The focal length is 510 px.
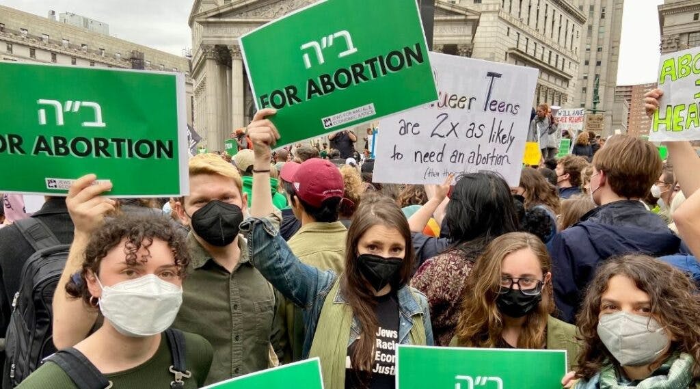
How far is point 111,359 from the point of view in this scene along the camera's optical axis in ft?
5.65

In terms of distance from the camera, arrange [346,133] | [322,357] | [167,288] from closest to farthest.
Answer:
[167,288]
[322,357]
[346,133]

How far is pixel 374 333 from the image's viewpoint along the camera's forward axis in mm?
2236

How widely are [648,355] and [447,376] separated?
730 mm

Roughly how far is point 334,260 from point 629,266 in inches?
57.8

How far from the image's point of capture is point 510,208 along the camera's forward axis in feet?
9.38

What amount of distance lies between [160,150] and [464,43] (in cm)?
4561

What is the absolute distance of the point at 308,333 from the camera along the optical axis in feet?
7.84

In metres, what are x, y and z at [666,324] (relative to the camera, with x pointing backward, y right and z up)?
(-1.85, 1.14, -0.47)

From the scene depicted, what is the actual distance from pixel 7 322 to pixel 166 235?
4.65ft

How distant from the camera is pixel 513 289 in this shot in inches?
91.0

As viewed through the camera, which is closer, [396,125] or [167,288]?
[167,288]

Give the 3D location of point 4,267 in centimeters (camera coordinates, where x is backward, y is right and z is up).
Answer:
(-235, -158, -34)

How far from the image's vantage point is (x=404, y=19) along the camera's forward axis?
2812mm

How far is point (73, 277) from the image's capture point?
1832 millimetres

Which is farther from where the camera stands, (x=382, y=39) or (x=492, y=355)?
(x=382, y=39)

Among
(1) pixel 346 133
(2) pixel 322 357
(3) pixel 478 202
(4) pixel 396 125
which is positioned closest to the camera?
(2) pixel 322 357

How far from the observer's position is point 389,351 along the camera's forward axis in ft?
7.34

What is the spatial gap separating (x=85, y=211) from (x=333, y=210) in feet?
4.35

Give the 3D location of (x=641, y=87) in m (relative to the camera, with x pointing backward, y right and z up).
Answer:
(-65.44, 37.13, 13.58)

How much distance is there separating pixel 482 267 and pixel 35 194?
201cm

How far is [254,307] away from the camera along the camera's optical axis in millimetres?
2408

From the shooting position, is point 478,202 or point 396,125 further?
point 396,125
